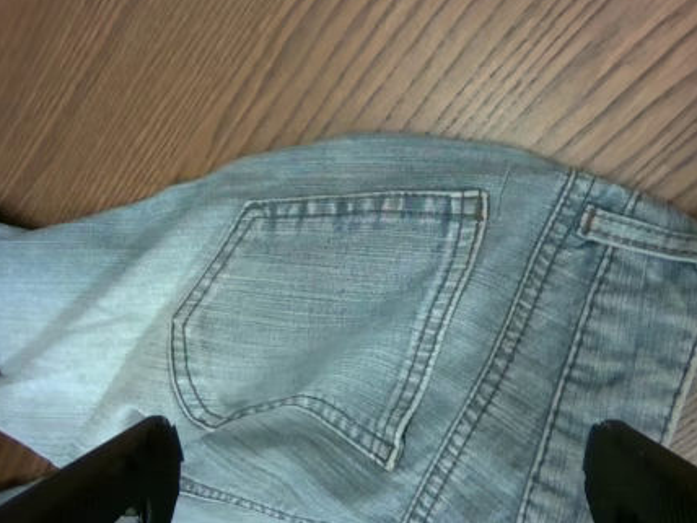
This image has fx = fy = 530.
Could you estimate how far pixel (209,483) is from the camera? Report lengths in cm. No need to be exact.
Roughly 27cm.
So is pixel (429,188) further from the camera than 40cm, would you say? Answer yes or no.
No.
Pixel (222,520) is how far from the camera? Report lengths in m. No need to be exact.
Roughly 0.28m.
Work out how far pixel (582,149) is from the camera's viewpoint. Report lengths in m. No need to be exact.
Roughly 0.21m.
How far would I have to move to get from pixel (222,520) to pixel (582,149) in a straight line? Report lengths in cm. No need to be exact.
Roughly 25cm.
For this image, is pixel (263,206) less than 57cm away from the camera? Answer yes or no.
Yes.
